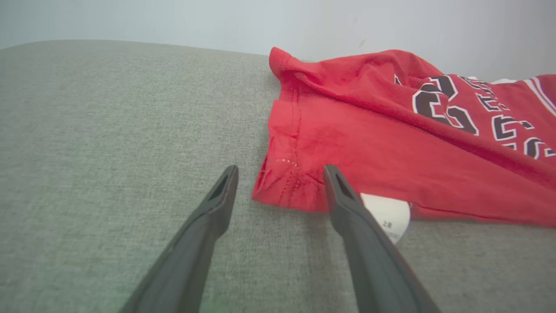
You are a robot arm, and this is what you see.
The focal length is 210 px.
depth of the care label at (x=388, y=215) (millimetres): 109
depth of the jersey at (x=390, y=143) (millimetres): 157
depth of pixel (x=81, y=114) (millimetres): 152
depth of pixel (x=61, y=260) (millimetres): 90
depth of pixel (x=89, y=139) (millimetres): 136
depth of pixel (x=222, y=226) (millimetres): 87
